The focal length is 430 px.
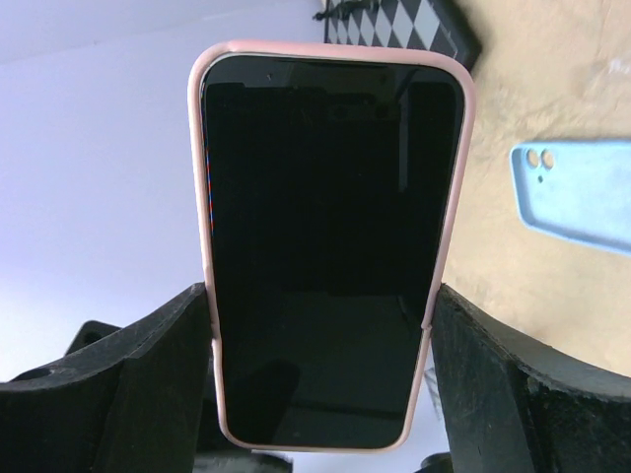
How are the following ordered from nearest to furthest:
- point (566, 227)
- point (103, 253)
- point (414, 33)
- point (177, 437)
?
point (177, 437)
point (566, 227)
point (414, 33)
point (103, 253)

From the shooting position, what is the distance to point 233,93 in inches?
4.38

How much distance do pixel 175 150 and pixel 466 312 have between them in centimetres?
72.2

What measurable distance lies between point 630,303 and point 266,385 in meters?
0.287

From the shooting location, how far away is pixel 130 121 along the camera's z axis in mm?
747

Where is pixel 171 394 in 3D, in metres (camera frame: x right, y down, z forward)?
(-0.033, 0.037, 0.099)

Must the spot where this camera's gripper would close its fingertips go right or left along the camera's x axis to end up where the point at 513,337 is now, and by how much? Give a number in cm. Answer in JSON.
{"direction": "right", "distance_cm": 4.2}

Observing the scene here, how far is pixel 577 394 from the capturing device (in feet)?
0.193

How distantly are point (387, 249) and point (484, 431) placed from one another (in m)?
0.055

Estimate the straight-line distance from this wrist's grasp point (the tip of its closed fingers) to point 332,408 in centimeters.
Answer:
3.6

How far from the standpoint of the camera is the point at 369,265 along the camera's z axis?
130 mm

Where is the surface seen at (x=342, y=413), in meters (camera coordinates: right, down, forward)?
(0.010, 0.065, 0.156)

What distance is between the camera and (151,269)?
0.743m

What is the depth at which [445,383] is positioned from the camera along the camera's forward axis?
12.6 cm

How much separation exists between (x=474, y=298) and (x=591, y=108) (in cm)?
30.1

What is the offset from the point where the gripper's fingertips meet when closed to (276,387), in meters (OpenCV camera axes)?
(-0.016, 0.026, 0.004)

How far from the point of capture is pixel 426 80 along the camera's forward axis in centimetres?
11.0

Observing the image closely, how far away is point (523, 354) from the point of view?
0.277ft

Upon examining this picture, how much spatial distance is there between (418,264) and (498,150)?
31.2 cm

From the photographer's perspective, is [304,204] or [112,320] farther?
[112,320]

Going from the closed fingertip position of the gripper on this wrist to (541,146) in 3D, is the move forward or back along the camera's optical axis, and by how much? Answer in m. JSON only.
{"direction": "forward", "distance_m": 0.182}

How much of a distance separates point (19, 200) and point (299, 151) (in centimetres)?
78.4

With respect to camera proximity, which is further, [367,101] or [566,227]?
[566,227]

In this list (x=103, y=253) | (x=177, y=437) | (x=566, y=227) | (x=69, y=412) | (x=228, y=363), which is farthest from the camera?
(x=103, y=253)

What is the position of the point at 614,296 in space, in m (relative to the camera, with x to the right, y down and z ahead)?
(0.226, 0.045, 0.313)

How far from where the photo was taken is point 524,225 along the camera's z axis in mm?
392

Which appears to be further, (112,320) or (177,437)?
(112,320)
